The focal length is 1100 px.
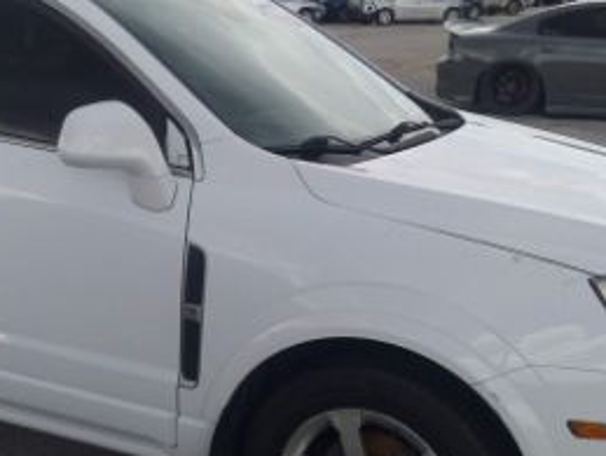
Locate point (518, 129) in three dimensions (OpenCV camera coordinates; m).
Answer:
(0.80, -0.36, 4.31)

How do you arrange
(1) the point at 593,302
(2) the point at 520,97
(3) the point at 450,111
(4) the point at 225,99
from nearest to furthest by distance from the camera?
(1) the point at 593,302
(4) the point at 225,99
(3) the point at 450,111
(2) the point at 520,97

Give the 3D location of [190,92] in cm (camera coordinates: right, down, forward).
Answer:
(-32, -38, 316)

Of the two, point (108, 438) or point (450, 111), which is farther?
point (450, 111)

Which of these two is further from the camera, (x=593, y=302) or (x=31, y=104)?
(x=31, y=104)

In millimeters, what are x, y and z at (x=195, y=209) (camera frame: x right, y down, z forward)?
(-296, -50, 3020)

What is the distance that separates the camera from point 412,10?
135ft

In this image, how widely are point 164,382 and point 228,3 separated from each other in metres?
1.50

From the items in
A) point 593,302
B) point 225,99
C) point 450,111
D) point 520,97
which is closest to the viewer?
point 593,302

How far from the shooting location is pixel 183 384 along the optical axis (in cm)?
311

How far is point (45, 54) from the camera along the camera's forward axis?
10.9ft

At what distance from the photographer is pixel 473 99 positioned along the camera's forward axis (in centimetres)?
1437

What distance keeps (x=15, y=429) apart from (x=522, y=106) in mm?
10805

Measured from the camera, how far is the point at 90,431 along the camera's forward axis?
131 inches

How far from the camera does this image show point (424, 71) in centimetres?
2080

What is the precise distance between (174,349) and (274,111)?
31.4 inches

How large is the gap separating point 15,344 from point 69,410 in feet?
0.86

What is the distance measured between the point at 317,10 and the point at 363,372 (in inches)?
1499

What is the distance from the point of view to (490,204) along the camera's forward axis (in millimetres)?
2907

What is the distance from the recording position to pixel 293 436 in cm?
302

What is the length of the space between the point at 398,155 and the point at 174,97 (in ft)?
2.36

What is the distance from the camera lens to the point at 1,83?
334cm

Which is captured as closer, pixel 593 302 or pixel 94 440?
pixel 593 302
